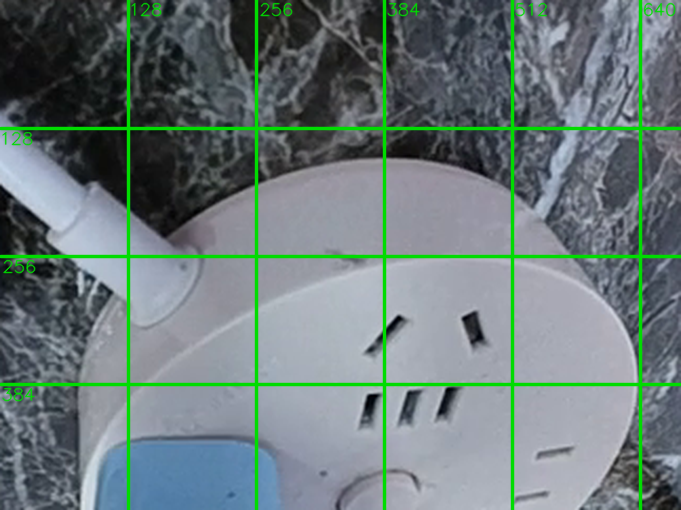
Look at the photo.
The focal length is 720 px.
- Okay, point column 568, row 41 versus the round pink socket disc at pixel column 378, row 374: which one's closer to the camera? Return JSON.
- {"estimate": "round pink socket disc at pixel column 378, row 374"}
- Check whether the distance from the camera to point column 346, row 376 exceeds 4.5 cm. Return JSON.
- {"estimate": true}
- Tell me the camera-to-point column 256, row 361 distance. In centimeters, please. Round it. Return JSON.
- {"estimate_cm": 9}
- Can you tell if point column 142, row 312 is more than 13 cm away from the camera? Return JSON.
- {"estimate": false}
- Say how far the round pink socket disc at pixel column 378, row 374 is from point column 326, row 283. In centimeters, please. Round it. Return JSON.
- {"estimate_cm": 2}
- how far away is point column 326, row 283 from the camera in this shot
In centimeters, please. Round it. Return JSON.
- {"estimate_cm": 9}
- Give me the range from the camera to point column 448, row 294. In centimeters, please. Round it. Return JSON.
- {"estimate_cm": 10}
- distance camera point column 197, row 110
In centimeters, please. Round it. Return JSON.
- {"estimate_cm": 11}
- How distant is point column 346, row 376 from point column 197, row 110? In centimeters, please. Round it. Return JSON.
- {"estimate_cm": 4}
